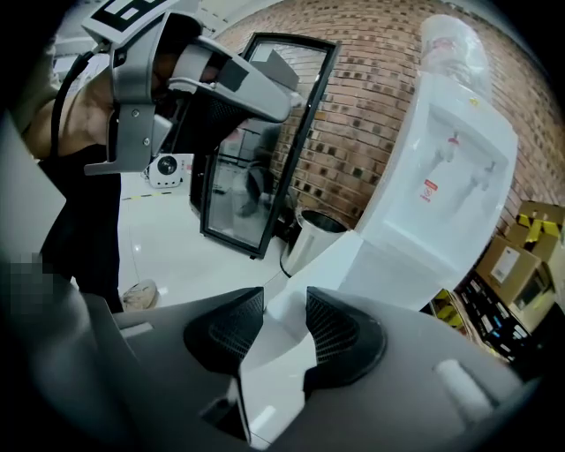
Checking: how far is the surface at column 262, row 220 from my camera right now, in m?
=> About 0.596 metres from the camera.
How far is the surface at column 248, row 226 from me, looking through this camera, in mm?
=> The depth is 650 millimetres.
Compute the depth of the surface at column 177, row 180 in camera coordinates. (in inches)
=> It's roughly 43.5 inches from the lens.
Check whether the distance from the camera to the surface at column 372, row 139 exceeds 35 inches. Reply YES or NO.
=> NO
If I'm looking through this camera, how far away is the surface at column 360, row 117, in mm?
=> Maybe 504 millimetres.
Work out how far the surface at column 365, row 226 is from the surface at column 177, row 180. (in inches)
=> Roughly 62.2 inches.
